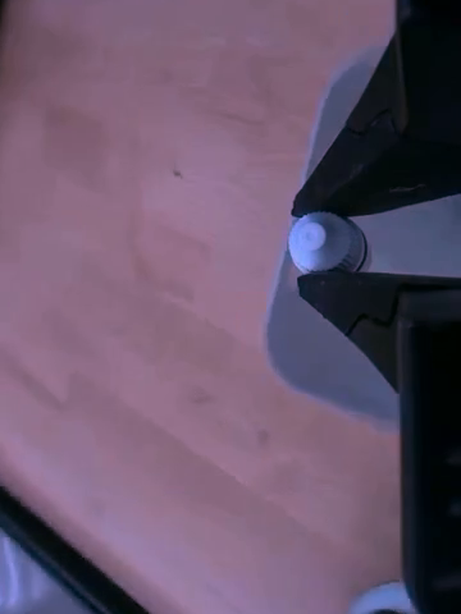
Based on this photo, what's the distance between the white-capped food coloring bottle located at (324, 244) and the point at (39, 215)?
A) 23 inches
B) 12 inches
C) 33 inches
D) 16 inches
B
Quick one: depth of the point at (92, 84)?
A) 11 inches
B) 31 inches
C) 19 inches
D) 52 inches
A
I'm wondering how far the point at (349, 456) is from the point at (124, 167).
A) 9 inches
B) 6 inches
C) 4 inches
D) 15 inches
A
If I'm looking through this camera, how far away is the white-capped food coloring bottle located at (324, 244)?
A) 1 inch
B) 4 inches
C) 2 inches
B
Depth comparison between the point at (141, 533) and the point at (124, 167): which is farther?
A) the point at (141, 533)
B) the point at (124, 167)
A
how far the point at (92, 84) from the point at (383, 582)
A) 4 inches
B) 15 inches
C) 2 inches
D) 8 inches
B
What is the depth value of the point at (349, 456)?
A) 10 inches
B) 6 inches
A
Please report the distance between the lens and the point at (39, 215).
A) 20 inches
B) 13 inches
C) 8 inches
B
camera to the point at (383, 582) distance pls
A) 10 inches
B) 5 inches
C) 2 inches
A
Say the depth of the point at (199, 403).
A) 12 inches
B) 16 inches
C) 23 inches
A
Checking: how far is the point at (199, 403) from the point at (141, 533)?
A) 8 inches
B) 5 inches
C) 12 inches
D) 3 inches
B
